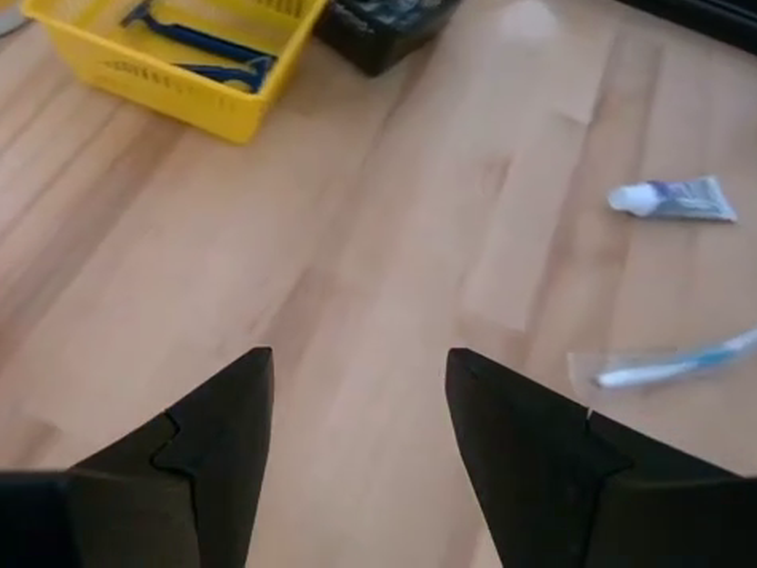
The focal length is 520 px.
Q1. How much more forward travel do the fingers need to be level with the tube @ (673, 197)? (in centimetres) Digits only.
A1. 24.3

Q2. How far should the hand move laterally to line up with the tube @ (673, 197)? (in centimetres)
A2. right: 22.6

